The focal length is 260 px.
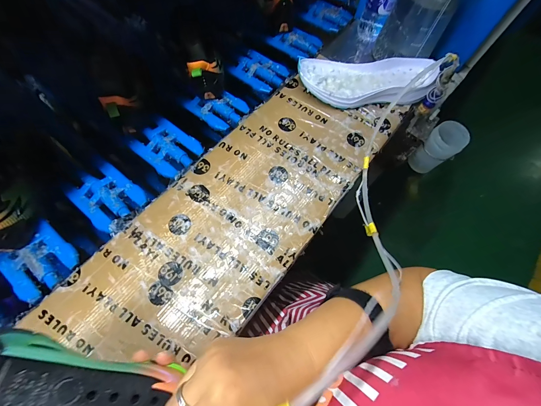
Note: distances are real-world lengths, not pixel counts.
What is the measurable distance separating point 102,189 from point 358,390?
48.3 cm

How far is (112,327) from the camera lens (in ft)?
1.153

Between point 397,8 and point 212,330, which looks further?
point 397,8

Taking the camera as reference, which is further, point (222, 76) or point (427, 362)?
point (222, 76)

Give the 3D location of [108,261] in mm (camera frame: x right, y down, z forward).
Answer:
(-239, 86, 384)

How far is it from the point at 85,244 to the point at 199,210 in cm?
42.0

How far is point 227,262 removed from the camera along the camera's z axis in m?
0.393

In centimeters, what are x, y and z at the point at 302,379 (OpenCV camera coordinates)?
(2.3, 12.7, 18.7)

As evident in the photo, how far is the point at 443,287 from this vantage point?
264 millimetres

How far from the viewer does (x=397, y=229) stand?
4.894ft

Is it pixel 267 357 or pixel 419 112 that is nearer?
pixel 267 357

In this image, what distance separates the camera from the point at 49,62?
25.88 inches

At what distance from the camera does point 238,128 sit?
492 millimetres

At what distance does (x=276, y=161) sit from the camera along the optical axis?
0.467 metres

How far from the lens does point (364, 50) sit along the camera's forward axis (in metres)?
0.626

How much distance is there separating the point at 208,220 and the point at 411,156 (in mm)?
554

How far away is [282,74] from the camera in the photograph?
2.018 ft

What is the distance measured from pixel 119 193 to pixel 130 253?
0.139m

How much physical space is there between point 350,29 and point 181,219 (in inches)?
23.45

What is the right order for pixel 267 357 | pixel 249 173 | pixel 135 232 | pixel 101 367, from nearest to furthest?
pixel 267 357 < pixel 101 367 < pixel 135 232 < pixel 249 173

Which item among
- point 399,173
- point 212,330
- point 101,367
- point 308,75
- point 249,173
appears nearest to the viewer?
point 101,367

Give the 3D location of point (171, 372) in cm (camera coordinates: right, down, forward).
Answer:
(-9.0, 15.5, 23.7)

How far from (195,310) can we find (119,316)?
0.336ft
